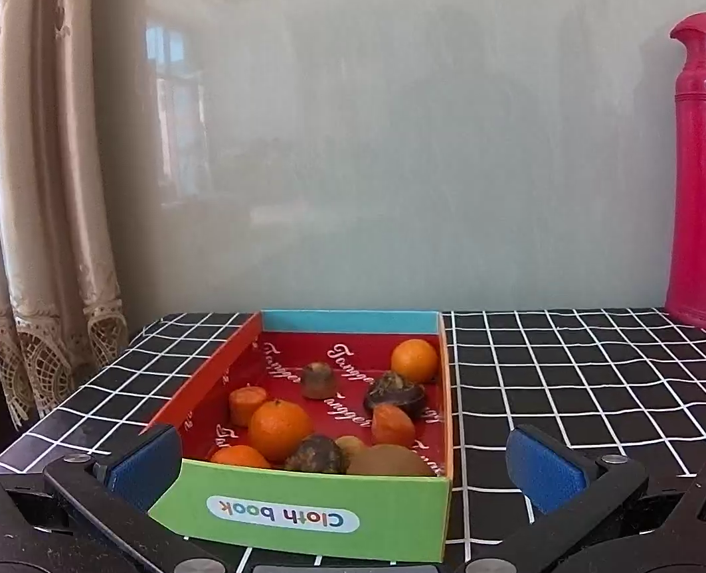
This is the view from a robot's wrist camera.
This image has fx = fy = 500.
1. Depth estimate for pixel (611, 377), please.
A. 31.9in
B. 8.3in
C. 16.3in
C. 16.3in
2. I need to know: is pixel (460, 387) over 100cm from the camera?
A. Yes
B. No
B. No
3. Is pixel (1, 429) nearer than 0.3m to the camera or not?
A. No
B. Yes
A. No
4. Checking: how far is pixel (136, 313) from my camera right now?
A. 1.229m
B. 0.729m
B. 0.729m
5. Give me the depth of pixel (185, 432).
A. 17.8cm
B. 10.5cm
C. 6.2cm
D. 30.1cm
D. 30.1cm
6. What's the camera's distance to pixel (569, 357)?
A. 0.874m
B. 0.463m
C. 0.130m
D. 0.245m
B. 0.463m
